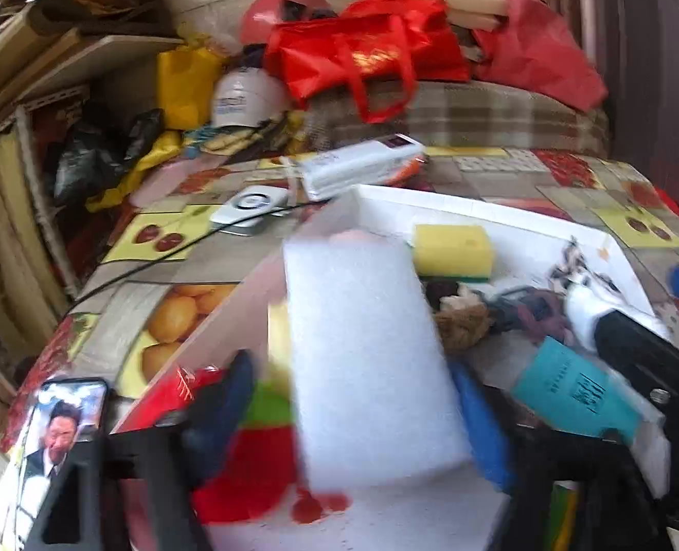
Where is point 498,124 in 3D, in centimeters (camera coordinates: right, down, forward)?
(33.4, -32.4, 55.8)

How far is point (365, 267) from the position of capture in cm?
11.6

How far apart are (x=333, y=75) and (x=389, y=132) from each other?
16.5cm

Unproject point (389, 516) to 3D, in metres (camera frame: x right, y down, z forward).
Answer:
(0.020, 0.099, 0.102)

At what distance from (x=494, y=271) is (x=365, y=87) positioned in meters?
0.479

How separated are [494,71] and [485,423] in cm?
76.5

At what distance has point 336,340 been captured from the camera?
0.096 m

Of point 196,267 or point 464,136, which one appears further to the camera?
point 464,136

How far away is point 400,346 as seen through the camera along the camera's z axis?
3.79 inches

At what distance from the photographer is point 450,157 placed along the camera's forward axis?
447mm

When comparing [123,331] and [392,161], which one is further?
[392,161]

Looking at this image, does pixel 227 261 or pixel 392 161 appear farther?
pixel 392 161

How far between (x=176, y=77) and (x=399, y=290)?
774 mm

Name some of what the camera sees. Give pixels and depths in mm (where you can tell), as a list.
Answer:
- white tray [482,210]: 239 mm
- yellow sponge [453,251]: 212 mm
- red plush toy [245,472]
- white foam block [371,359]: 93 mm

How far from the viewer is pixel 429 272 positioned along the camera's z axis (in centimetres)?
21.7

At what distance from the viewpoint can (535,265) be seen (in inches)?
9.08

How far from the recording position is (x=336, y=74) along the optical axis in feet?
1.676

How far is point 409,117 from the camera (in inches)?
22.74
